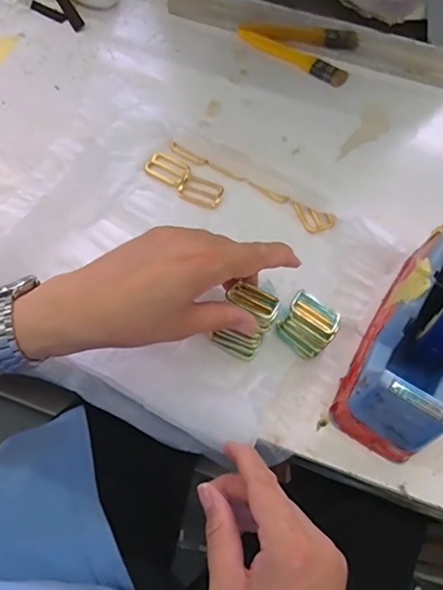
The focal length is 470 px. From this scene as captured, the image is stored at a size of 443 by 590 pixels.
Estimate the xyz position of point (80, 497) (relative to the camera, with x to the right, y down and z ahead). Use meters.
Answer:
(-0.135, 0.194, 0.455)

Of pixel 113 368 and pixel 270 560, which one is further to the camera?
pixel 113 368

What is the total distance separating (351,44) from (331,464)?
1.687 ft

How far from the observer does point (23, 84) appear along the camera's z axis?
0.56 meters

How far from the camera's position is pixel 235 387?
1.309ft

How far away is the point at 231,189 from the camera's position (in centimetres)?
49.8

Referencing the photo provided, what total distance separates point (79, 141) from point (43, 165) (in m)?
0.04

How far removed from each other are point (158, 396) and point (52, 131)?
12.48 inches

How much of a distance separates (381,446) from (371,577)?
0.616 ft

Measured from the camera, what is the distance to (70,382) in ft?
1.34

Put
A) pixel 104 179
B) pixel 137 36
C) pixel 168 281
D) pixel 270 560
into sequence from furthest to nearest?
pixel 137 36
pixel 104 179
pixel 168 281
pixel 270 560

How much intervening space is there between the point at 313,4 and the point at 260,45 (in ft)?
0.25

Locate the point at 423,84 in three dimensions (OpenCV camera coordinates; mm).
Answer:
(248, -258, 582)

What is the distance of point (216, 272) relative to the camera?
327mm

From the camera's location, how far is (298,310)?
414 mm

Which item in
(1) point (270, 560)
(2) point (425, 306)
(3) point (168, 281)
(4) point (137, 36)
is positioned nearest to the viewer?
(1) point (270, 560)

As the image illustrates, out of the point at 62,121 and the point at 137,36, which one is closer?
the point at 62,121

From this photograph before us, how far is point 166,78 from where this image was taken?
56.8 centimetres

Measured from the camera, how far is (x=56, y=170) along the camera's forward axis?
49.1cm

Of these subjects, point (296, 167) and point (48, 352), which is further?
point (296, 167)

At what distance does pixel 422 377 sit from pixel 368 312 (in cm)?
8.5

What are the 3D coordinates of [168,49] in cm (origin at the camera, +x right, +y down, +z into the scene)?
(-6.7, -30.9, 59.7)

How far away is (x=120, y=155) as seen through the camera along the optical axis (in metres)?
0.50
